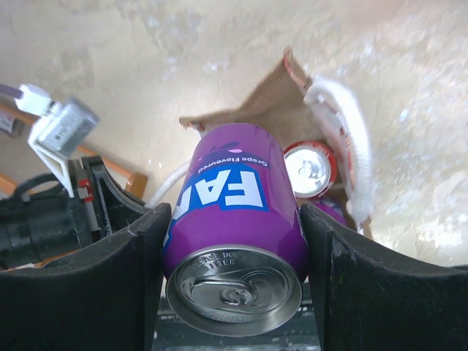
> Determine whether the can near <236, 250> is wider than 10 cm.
No
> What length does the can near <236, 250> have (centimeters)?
About 11.5 cm.
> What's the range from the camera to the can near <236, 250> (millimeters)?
98 mm or so.
